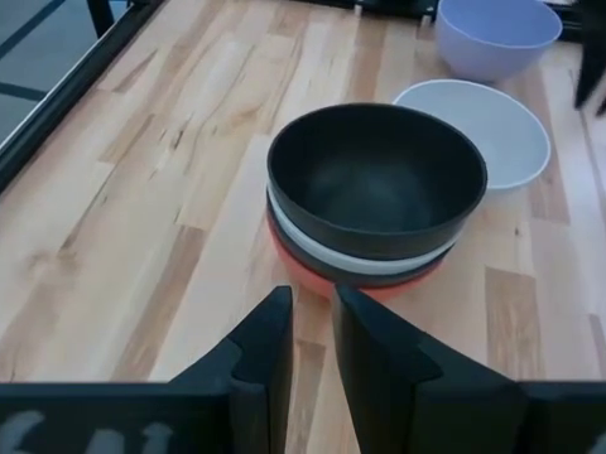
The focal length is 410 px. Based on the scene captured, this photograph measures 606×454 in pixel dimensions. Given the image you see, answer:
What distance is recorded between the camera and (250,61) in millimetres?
568

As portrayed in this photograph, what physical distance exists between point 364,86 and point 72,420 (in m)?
0.567

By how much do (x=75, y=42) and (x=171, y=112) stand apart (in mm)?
1987

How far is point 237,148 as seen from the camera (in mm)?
467

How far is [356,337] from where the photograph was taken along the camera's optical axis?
0.084 meters

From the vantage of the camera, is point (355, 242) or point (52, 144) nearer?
point (355, 242)

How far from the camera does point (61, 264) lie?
361 millimetres

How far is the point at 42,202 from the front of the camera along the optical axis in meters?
0.398

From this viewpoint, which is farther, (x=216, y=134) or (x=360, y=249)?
(x=216, y=134)

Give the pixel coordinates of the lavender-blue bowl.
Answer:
(498,30)

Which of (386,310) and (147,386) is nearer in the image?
(147,386)

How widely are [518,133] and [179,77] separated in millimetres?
409

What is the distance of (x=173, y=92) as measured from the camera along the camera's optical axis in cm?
51.5

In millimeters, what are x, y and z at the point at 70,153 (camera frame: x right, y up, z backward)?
(-263, 83, -441)

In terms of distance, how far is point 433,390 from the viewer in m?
0.056

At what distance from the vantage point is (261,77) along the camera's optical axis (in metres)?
0.549

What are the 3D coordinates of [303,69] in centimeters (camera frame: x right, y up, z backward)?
(0.0, 21.6, -56.5)

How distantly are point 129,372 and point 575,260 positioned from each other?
421 mm
